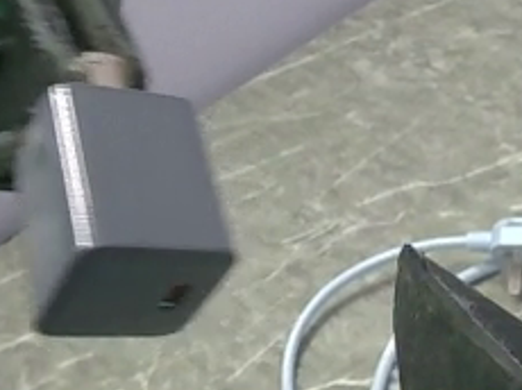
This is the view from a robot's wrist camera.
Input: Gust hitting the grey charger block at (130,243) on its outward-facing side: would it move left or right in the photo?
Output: Right.
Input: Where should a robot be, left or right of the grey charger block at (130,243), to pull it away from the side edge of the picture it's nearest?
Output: Right.
